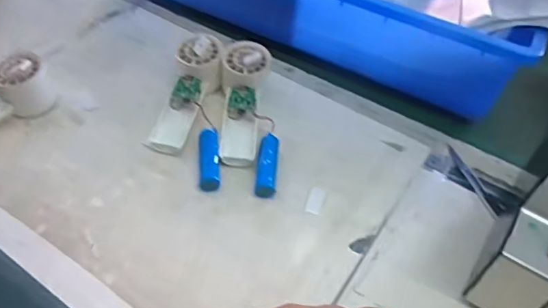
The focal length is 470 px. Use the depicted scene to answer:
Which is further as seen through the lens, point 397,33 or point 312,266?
point 397,33

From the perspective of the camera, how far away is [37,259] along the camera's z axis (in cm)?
40.4

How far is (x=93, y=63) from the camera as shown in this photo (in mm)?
584

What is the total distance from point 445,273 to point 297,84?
0.29 m

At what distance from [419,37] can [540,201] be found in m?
0.24

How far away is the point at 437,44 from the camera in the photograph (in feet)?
1.78

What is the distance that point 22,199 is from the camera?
44.3 cm

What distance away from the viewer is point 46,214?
0.43m

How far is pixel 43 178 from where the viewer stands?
465 mm

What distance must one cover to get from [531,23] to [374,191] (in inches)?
10.79

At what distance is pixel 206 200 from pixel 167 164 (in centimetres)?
6.2

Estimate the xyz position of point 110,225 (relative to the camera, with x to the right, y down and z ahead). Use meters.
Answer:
(-0.155, 0.067, 0.438)

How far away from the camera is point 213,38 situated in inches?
21.85

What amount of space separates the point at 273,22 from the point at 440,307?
410mm

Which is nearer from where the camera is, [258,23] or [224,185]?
[224,185]

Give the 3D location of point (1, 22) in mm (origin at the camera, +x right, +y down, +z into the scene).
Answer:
(-356, -171, 602)

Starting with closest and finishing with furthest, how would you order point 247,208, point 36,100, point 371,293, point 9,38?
point 371,293 < point 247,208 < point 36,100 < point 9,38

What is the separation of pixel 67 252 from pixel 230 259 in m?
0.15

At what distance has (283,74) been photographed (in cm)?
61.6

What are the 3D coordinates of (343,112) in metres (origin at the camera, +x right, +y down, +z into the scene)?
(0.084, -0.050, 0.573)

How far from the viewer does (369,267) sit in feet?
1.41

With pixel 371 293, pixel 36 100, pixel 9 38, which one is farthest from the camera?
pixel 9 38

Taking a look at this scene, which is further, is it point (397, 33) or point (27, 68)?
point (397, 33)
